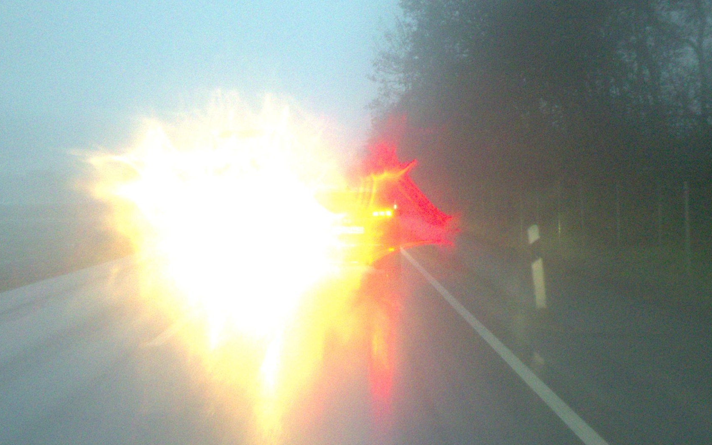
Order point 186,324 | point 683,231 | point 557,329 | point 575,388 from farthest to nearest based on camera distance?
point 683,231, point 557,329, point 186,324, point 575,388

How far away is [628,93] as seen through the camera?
3563 centimetres

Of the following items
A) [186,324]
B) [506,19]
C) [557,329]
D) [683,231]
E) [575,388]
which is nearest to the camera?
[575,388]

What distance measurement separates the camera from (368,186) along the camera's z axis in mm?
22829

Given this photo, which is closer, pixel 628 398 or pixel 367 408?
pixel 628 398

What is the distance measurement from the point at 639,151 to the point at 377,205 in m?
15.0

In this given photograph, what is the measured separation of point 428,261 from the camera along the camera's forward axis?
75.0ft

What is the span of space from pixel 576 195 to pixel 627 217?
24.6 feet

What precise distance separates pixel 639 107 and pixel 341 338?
50.2 ft

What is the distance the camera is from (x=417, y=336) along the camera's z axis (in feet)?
74.3

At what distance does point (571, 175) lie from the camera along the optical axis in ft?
156

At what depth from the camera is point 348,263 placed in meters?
22.9

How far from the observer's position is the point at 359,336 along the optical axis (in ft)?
74.6

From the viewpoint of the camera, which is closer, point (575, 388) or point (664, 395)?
point (575, 388)

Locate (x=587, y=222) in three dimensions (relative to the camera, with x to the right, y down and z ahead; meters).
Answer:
(6.73, 0.00, 42.03)

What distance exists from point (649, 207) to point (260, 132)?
26.6 m

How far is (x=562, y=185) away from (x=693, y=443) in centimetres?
3897

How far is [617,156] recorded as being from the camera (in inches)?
1598

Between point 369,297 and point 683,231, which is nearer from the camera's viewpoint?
point 369,297

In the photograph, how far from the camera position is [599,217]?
41739mm

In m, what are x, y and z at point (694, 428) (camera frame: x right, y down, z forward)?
(2.20, 1.33, 9.42)

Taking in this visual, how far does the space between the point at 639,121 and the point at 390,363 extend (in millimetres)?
15277

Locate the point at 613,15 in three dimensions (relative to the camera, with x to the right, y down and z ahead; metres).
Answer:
(5.67, -4.54, 31.85)
